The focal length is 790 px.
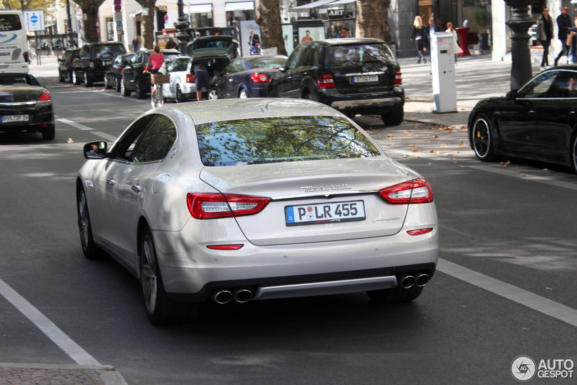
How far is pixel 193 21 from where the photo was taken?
66.6 meters

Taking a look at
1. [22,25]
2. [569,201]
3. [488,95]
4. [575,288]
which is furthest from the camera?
[22,25]

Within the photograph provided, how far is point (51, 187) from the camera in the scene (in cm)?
1098

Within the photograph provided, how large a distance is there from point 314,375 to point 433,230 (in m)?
1.28

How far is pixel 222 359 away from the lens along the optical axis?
15.1 ft

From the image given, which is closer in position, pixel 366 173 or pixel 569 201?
pixel 366 173

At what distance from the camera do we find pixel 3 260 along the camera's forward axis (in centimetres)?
714

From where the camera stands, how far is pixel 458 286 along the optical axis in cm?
599

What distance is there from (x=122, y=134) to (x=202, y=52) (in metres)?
26.2

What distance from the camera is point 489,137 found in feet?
39.7

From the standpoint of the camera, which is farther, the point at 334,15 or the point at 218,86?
the point at 334,15

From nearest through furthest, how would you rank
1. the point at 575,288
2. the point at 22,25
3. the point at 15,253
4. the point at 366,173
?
the point at 366,173
the point at 575,288
the point at 15,253
the point at 22,25

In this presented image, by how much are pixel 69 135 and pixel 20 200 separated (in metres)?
7.87

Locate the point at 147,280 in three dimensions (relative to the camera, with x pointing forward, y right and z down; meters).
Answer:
(5.28, -0.94, 0.58)

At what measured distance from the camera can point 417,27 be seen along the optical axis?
1375 inches

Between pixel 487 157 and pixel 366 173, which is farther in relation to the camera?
pixel 487 157

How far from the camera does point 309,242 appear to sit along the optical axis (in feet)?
15.2

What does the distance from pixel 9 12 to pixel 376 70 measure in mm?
23647

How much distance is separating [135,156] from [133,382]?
2.17 m

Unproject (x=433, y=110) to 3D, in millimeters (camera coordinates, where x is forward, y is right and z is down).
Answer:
(18719, 3434, -1944)

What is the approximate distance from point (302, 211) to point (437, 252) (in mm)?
981

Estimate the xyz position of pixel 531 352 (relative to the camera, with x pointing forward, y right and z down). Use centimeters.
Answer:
(457, 140, 92)

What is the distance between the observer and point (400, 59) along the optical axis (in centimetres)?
4097
